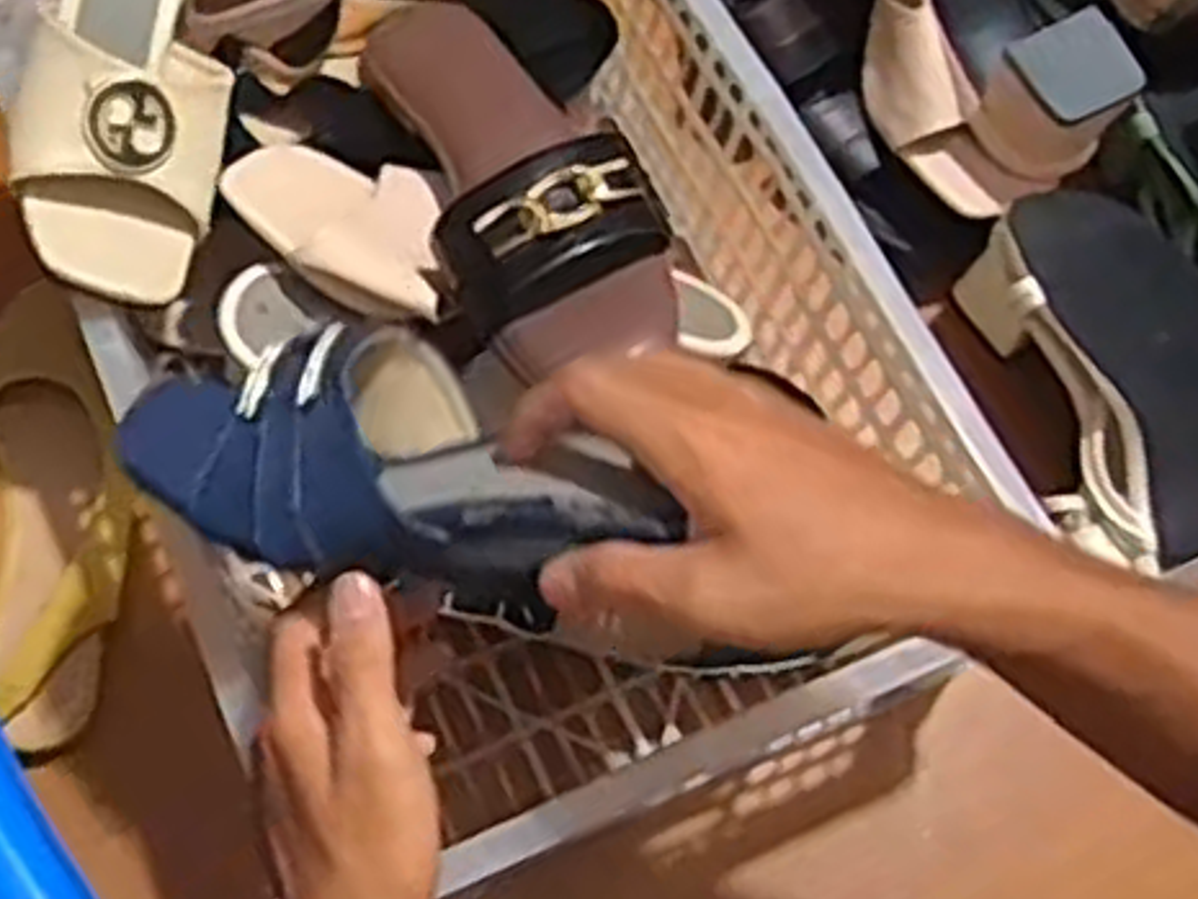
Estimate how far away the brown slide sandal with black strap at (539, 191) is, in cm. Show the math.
Endpoints: (436, 0), (577, 362)
Actual size ≈ 17.6 cm
Apparent size = √((577 − 436)² + (362 − 0)²) = 388 px
Focal length ≈ 1430 px
Distance = focal length × actual size / apparent size = 1430 × 17.6 / 388 = 64.9 cm
